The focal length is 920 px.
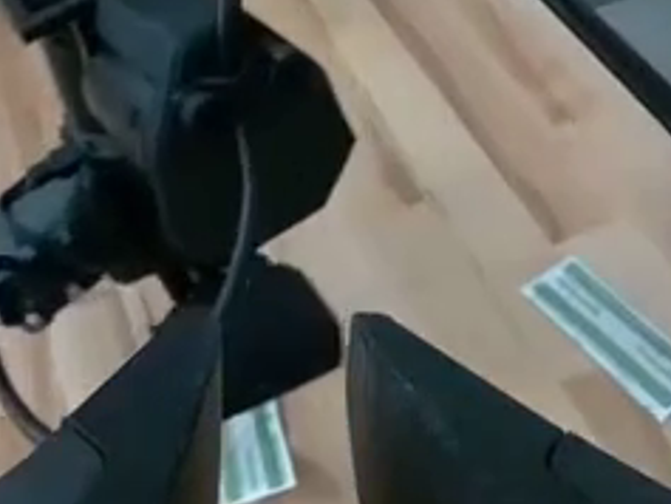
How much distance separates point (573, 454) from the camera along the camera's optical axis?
2.95 inches

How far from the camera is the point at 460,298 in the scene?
18.88 inches

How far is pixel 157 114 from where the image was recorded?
0.238 m

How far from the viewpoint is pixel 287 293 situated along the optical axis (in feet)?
1.046

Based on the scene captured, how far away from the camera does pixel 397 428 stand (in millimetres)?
87

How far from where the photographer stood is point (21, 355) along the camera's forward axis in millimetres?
483

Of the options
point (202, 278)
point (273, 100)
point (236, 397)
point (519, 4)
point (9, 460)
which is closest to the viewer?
point (273, 100)

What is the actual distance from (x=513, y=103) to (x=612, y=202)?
88 millimetres

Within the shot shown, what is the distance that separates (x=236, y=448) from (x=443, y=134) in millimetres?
222

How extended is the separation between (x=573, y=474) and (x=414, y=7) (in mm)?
572

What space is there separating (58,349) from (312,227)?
6.09 inches

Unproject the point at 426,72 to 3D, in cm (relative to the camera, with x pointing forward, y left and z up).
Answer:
(57.7, -5.5, 11.2)

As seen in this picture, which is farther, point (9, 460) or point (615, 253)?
point (615, 253)

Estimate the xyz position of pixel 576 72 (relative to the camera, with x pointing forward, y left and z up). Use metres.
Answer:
(0.563, -0.141, 0.108)

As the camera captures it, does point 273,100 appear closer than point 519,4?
Yes

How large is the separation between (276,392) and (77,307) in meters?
0.214

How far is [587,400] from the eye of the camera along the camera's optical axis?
1.451 ft

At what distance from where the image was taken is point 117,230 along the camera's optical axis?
0.333 metres

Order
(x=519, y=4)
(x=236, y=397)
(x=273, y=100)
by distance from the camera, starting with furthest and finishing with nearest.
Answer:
(x=519, y=4)
(x=236, y=397)
(x=273, y=100)

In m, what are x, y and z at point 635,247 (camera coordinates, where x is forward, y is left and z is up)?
(0.488, -0.150, 0.003)

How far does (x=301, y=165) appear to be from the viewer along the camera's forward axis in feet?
0.866

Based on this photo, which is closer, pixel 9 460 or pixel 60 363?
pixel 9 460

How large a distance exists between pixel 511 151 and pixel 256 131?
0.308 m
